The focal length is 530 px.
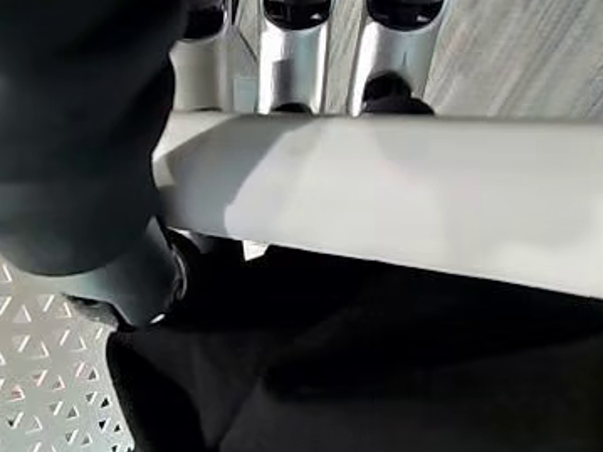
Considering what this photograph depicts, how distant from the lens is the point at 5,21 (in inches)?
1.73

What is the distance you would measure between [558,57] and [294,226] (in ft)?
2.327

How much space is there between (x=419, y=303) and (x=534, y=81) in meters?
0.727

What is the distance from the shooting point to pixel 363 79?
143 millimetres

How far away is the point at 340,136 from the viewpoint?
97mm

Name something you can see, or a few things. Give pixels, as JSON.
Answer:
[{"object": "white rim bar", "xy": [486, 214]}]

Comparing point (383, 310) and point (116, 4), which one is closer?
point (116, 4)

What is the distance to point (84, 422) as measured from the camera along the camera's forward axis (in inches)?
7.47

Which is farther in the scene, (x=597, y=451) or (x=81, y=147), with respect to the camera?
(x=597, y=451)

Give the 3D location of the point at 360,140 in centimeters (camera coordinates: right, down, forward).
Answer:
(1.0, -1.5, 9.5)

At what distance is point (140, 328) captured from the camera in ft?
0.357

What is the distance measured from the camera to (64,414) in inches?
7.09

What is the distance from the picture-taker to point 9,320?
0.492ft

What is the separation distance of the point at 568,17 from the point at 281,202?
0.704m

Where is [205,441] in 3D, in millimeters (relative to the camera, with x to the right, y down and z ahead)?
(-19, 43, 101)

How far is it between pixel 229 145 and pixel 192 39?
0.021m

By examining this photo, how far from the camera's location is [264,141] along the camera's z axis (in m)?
0.103

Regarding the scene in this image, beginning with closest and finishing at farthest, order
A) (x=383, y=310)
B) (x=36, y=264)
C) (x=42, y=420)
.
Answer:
(x=36, y=264)
(x=383, y=310)
(x=42, y=420)
